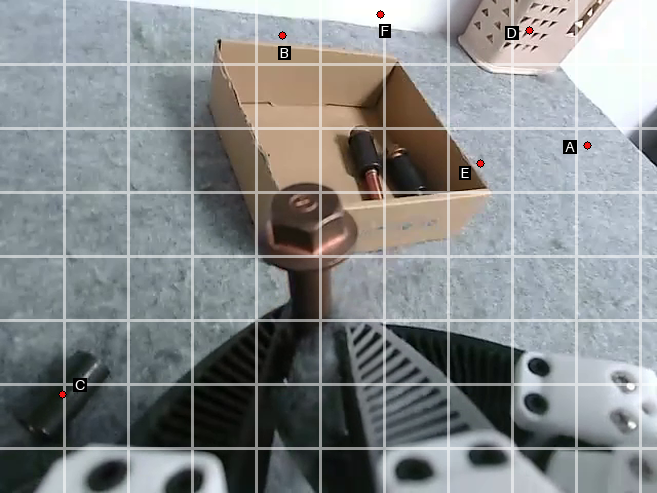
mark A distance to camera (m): 0.496
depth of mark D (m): 0.542
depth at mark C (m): 0.194
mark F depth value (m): 0.512
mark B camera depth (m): 0.430
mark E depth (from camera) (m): 0.413
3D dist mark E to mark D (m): 0.242
